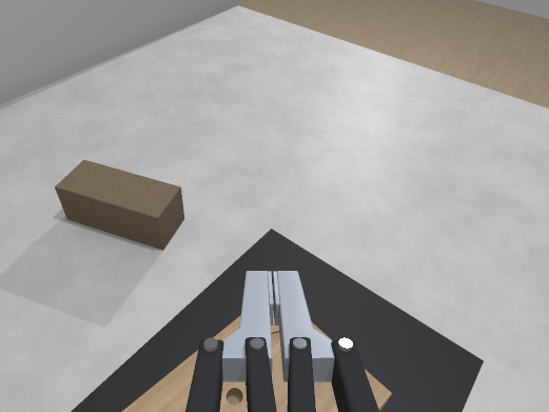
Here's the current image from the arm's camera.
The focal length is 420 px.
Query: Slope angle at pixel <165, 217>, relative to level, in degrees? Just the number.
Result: 89
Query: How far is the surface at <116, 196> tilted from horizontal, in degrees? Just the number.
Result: 0
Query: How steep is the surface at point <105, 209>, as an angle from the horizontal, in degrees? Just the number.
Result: 90
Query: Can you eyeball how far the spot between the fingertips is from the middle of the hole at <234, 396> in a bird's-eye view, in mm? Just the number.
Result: 26
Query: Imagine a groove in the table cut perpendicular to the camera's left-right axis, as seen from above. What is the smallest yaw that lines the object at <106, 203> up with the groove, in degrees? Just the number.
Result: 76
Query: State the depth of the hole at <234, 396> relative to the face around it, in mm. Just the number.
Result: 12
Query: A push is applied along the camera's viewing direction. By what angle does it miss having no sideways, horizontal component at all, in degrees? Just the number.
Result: 45
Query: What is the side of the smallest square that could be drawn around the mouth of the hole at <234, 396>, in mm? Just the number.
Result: 13
